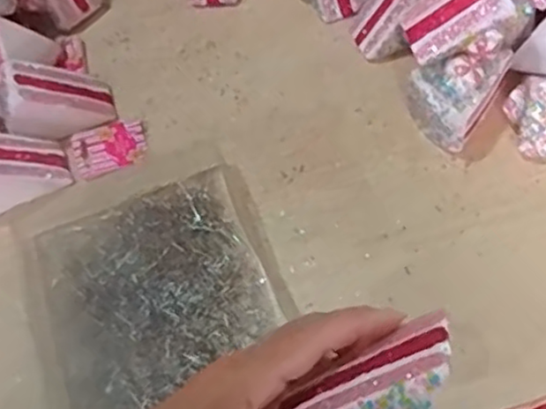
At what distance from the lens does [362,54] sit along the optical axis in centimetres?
64.7

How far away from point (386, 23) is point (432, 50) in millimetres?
87

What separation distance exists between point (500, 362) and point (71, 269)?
0.35 meters

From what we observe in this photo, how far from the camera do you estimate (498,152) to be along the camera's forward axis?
579mm

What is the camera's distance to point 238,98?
65.0 cm

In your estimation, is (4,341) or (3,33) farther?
(3,33)

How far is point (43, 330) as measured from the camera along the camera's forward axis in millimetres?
557

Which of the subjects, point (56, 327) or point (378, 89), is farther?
point (378, 89)

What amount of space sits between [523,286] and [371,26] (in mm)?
286

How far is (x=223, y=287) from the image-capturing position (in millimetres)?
543

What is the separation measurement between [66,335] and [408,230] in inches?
11.11

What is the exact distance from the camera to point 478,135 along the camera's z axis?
59.3 centimetres

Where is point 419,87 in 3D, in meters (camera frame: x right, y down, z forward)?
(0.124, -0.098, 0.561)

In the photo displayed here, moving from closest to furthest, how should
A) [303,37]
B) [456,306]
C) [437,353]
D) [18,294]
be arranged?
[437,353], [456,306], [18,294], [303,37]

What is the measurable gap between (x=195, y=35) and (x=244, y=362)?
0.48m

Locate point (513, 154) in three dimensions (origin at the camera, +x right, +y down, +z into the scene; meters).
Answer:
(0.209, -0.043, 0.572)

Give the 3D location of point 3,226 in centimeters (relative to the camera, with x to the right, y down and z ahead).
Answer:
(-22.9, 1.9, 61.2)

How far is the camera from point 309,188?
0.59 metres

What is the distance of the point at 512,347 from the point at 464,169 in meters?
0.16

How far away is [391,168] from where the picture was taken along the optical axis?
0.58m

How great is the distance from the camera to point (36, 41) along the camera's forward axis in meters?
0.67

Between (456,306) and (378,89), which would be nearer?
(456,306)

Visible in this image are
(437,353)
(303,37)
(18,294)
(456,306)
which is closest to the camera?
(437,353)
